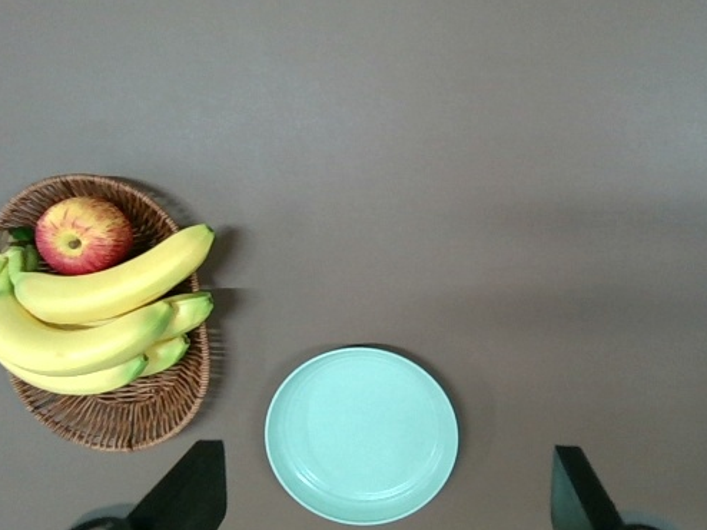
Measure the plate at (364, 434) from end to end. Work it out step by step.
Real size: about 20.0 cm
Opposite edges: (294, 369), (427, 502)
Size in pixels = sqrt((427 - 294)^2 + (502 - 369)^2) = 188 px
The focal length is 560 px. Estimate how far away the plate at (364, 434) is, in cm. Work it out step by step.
Depth = focal length * real size / size in pixels = 560 * 20.0 / 188 = 59.6 cm
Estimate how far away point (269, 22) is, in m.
0.516
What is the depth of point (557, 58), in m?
0.523
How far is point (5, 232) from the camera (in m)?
0.510
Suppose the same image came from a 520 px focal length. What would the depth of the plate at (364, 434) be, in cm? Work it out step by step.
Depth = focal length * real size / size in pixels = 520 * 20.0 / 188 = 55.3 cm
